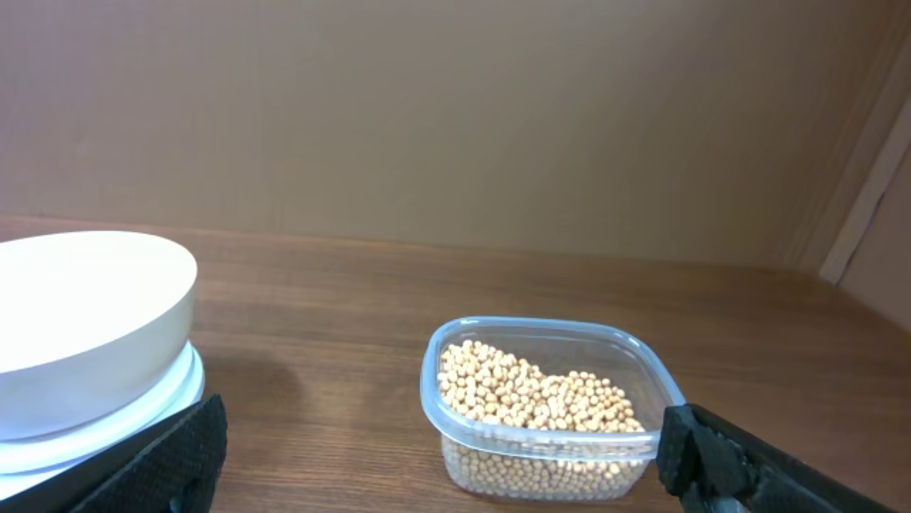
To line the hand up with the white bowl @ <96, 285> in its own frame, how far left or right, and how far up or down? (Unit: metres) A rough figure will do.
0.27 to the left, 0.09 down
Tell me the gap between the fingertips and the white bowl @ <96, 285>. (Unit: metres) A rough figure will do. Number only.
0.37
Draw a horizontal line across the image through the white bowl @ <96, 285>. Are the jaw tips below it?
yes
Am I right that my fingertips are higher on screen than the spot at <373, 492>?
yes
